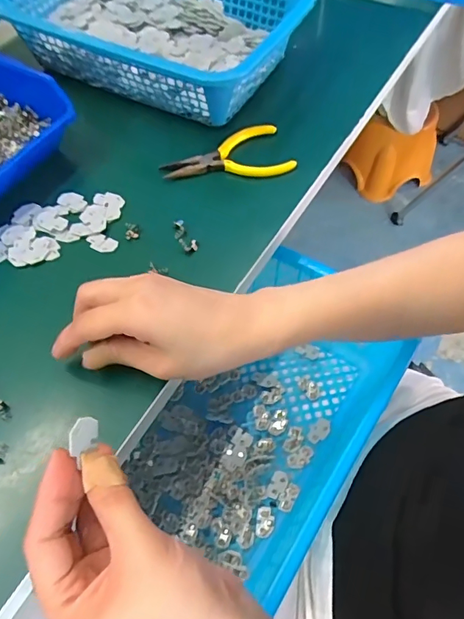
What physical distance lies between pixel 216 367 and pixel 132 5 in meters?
0.485

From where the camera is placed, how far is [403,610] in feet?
0.906

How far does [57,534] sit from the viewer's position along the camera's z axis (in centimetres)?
21.9

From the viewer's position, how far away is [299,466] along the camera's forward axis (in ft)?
1.372

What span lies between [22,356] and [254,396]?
21.6cm

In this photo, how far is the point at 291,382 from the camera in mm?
468

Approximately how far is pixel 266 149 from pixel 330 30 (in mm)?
274

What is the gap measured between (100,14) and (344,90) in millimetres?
306

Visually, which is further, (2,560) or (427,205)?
(427,205)

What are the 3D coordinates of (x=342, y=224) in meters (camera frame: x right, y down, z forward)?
(0.357, -0.264, 1.464)

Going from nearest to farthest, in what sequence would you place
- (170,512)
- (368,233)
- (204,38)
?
(170,512), (204,38), (368,233)

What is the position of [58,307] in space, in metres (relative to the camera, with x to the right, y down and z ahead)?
(-0.133, 0.000, 0.370)

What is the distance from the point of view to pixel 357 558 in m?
0.318

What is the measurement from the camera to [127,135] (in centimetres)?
58.6

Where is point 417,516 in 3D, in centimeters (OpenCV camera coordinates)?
(13.1, 14.6, 29.9)

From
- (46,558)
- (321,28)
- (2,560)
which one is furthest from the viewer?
(321,28)

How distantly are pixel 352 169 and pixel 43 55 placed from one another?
113.6 centimetres

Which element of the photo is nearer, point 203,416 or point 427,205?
point 203,416

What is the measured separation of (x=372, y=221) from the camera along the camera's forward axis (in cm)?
146.2

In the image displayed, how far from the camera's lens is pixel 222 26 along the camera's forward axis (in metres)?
0.565

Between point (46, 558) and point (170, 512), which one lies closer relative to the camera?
point (46, 558)

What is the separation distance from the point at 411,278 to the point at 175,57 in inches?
14.70

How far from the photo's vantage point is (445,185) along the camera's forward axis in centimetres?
155.2
